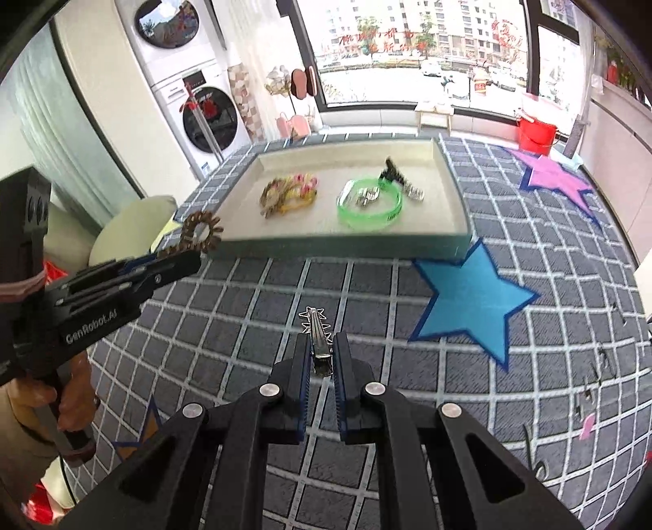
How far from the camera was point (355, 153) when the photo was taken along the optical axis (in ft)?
1.12

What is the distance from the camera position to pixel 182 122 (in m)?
1.10

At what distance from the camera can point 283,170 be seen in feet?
1.23

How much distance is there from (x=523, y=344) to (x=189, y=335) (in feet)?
1.02

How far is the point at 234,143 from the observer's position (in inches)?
61.18

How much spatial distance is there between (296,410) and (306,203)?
26.7cm

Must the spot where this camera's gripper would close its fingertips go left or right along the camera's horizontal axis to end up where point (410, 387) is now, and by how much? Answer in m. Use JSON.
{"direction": "right", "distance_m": 0.065}

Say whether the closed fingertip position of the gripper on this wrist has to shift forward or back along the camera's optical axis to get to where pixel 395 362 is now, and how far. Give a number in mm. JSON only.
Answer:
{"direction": "forward", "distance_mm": 46}

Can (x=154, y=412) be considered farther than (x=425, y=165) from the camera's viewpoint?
No

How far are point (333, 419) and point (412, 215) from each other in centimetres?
21.6

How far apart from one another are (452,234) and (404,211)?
8.5cm

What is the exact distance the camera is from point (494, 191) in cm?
25.5

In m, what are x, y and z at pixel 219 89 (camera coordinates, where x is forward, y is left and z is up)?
(1.258, 0.689, 1.302)

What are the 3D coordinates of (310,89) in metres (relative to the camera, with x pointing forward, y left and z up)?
(1.402, 0.063, 1.330)

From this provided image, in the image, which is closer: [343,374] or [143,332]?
[343,374]

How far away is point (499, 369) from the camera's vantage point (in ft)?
0.48

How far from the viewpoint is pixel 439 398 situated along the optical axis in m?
0.15

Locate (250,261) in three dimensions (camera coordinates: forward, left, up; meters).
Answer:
(0.271, 0.076, 0.019)

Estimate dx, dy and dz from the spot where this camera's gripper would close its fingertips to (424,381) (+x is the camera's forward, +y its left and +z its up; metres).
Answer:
(0.031, -0.076, -0.038)

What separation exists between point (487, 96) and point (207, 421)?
219.5cm

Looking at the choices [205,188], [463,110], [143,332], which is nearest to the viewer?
[143,332]

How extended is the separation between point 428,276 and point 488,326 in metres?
0.07

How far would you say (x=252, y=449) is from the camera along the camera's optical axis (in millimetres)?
48

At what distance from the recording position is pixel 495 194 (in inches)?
9.92

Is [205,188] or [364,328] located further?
[205,188]

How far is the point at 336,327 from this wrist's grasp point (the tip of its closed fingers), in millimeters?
75

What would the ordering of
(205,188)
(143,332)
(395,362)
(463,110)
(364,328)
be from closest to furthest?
1. (395,362)
2. (364,328)
3. (143,332)
4. (205,188)
5. (463,110)
